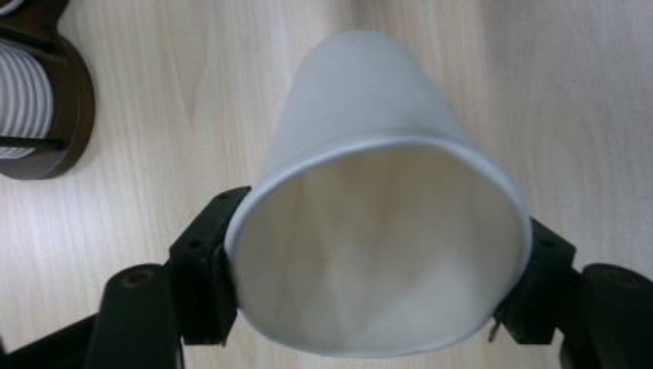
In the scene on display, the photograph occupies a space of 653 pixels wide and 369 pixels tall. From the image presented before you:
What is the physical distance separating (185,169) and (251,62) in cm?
7.9

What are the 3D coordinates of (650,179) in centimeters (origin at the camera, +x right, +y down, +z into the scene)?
(14.4, -0.2, 14.6)

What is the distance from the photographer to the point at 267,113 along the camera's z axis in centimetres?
19.4

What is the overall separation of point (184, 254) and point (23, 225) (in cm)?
27.3

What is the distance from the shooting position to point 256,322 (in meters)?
0.077

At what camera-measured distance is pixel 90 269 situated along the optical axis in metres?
0.235

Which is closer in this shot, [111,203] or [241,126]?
[241,126]

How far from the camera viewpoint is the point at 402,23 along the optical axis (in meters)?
0.171

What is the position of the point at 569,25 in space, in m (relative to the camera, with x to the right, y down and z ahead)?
(0.112, -0.073, 0.151)

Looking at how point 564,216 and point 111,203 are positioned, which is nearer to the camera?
point 564,216

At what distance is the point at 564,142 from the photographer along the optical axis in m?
0.155

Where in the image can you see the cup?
[376, 208]

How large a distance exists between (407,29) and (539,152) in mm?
89

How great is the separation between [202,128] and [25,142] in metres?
0.105

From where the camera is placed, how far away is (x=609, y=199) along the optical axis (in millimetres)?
151

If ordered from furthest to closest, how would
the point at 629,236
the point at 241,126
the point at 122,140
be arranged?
the point at 122,140 > the point at 241,126 > the point at 629,236

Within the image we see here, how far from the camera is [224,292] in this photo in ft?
0.232

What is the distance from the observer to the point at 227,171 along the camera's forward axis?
0.664 ft
